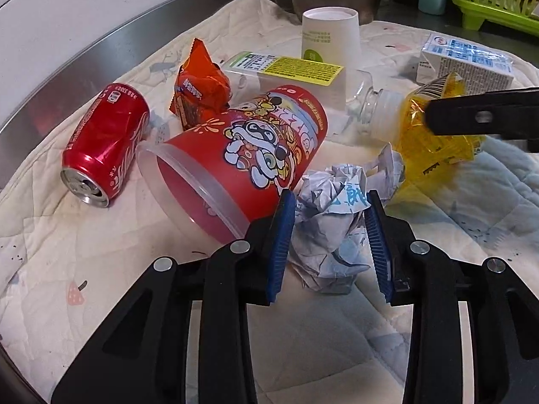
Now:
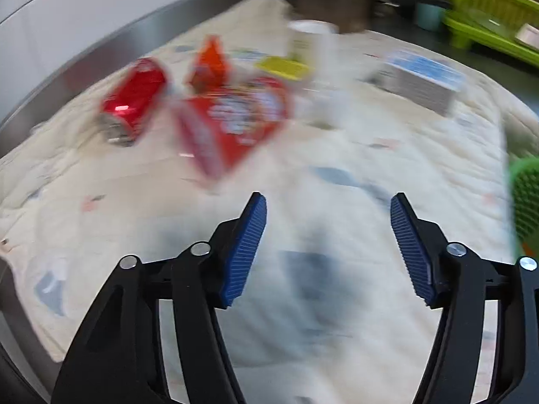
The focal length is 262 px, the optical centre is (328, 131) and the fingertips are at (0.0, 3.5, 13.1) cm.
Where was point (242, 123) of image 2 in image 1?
[269, 162]
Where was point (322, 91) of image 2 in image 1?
[358, 96]
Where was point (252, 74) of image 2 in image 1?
[260, 85]
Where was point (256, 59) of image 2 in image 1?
[260, 65]
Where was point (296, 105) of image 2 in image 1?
[329, 120]
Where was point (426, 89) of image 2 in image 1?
[476, 77]
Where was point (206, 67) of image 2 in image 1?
[196, 84]
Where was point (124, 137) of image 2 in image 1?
[101, 195]
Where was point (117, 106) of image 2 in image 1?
[85, 154]
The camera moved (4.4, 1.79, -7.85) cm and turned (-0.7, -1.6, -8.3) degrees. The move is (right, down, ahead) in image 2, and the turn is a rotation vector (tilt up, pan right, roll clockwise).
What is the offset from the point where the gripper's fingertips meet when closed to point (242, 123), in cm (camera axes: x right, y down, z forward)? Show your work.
Same point in image 1: (269, 162)
Lens distortion: too large to triangulate
Depth by eye ≈ 20.5 cm
Right of the camera ≈ -7.0 cm
Down from the camera ≈ -0.6 cm
From the fingertips = (right, down, depth) - fingertips = (-7.0, -0.6, 20.5) - (0.0, 3.5, 13.1) = (-7.0, -4.1, 7.4) cm
Between the fingers? no
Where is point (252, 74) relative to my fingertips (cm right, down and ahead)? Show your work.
Same point in image 1: (260, 85)
Lens distortion: too large to triangulate
Depth by eye ≈ 28.2 cm
Right of the camera ≈ -8.6 cm
Down from the camera ≈ -6.5 cm
From the fingertips = (right, down, depth) - fingertips = (-8.6, -6.5, 28.2) - (0.0, 3.5, 13.1) = (-8.6, -10.0, 15.1) cm
Between the fingers? no
